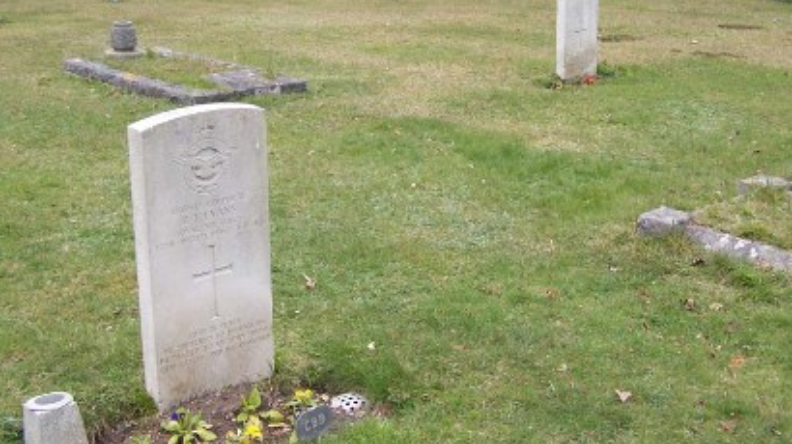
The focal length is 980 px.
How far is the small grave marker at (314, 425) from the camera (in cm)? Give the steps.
Edge pixels: (294, 421), (333, 421)
Real span across the line of sight: about 16.1 cm
Span in the image = 333 - 294 = 39 px
Distance = focal length * real span / span in the image = 980 * 16.1 / 39 = 404.6 cm
